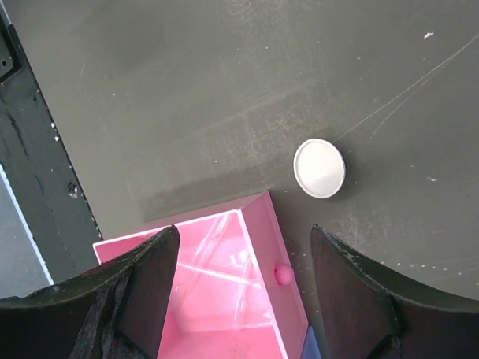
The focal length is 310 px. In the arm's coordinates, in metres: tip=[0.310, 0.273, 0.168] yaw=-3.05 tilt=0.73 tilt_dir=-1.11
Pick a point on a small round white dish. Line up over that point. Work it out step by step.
Small round white dish: pixel (319, 164)
Where the gripper would land: (295, 182)
Error right in the picture ≈ 0.022 m
Error up in the picture ≈ 0.018 m
Picture right, in the arm's axes = (cos(yaw), sin(yaw)) = (cos(-3.05), sin(-3.05)) = (-0.996, -0.091)
Picture up, in the arm's axes = (-sin(yaw), cos(yaw)) = (0.091, -0.996)
Move = error right · picture right + error up · picture up = 0.022 · (-0.996, -0.091) + 0.018 · (0.091, -0.996) = (-0.020, -0.020) m
Target = tip + move = (0.310, 0.273) + (-0.020, -0.020) = (0.290, 0.253) m
Distance to move = √((-0.020)² + (-0.020)²) = 0.028 m
Lined up before the move (within 0.02 m)? 0.028 ≥ 0.02, so no
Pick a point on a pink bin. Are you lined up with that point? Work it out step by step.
Pink bin: pixel (235, 323)
Where the gripper would land: (295, 182)
Error right in the picture ≈ -0.064 m
Error up in the picture ≈ -0.167 m
Picture right, in the arm's axes = (cos(yaw), sin(yaw)) = (cos(-3.05), sin(-3.05)) = (-0.996, -0.091)
Picture up, in the arm's axes = (-sin(yaw), cos(yaw)) = (0.091, -0.996)
Move = error right · picture right + error up · picture up = -0.064 · (-0.996, -0.091) + (-0.167) · (0.091, -0.996) = (0.049, 0.172) m
Target = tip + move = (0.310, 0.273) + (0.049, 0.172) = (0.359, 0.445) m
Distance to move = √(0.049² + 0.172²) = 0.179 m
Lined up (within 0.02 m)? 0.179 ≥ 0.02, so no
